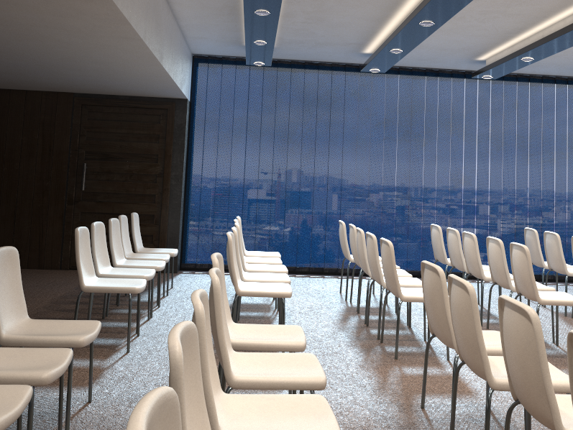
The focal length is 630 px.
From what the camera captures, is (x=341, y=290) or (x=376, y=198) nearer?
(x=341, y=290)

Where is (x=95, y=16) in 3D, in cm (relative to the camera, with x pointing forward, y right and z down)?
(448, -139, -144)

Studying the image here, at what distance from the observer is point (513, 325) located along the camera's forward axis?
2.50 m

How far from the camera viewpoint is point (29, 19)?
467 cm

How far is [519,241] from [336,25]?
4635 millimetres

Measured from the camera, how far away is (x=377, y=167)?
936 cm

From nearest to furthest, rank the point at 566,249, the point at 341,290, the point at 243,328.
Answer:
1. the point at 243,328
2. the point at 341,290
3. the point at 566,249

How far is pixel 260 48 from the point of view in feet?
24.3

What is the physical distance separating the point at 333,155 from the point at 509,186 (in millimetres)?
2719

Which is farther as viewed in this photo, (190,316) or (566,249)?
(566,249)

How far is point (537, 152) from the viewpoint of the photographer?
31.1ft

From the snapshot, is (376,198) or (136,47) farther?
(376,198)

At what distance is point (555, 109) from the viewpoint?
9.62 meters

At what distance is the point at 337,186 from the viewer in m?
9.34

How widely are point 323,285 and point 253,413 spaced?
239 inches

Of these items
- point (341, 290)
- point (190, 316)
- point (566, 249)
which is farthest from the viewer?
point (566, 249)

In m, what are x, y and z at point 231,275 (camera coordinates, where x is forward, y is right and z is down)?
(5.11, -0.44, 0.47)

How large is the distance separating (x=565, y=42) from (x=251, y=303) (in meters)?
4.37

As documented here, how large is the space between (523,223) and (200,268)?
191 inches

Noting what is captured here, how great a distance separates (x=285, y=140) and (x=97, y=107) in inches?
107

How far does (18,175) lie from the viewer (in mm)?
8842

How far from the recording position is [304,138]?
926cm

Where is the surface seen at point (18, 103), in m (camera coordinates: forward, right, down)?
(8.78, -3.74, -1.56)
